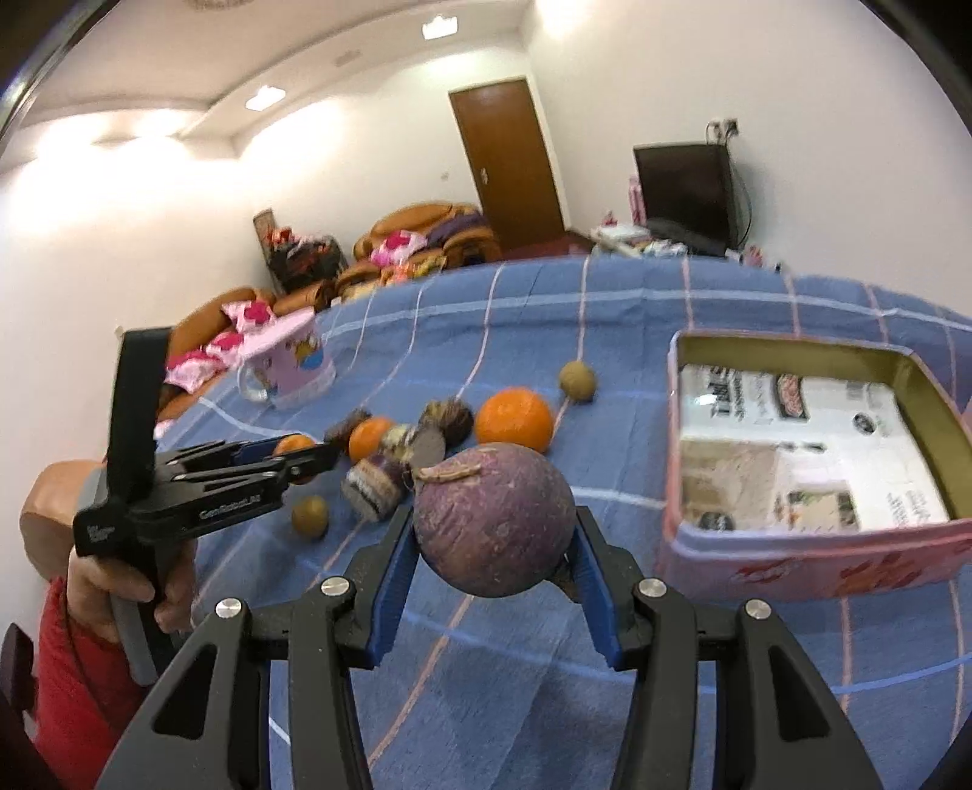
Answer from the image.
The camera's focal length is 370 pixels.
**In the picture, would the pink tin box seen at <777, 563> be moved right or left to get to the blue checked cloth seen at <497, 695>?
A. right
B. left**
B.

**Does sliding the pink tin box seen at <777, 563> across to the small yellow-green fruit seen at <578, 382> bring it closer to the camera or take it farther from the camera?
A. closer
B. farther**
B.

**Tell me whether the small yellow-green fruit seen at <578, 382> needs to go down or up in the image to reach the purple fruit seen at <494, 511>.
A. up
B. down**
B.

